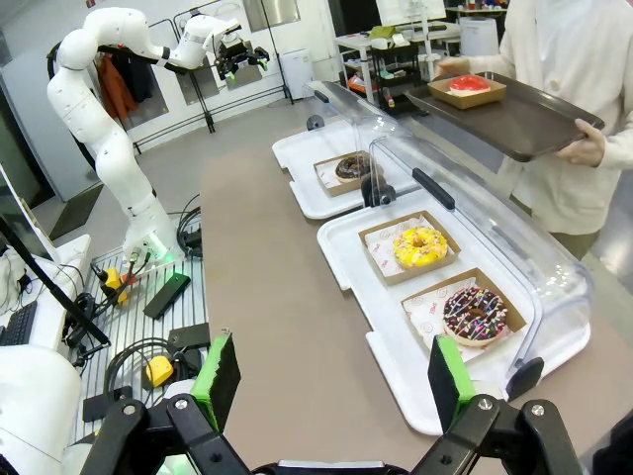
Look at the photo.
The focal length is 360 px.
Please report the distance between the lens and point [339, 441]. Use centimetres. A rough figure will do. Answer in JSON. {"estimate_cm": 41}
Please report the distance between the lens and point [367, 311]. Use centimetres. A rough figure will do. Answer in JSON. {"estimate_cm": 54}
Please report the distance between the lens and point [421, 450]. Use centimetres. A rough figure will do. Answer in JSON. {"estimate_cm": 38}
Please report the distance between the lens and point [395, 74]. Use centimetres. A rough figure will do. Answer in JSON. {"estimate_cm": 302}
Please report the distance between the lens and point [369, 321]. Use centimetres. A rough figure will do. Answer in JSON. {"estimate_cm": 53}
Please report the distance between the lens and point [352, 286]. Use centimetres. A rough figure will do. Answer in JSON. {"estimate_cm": 58}
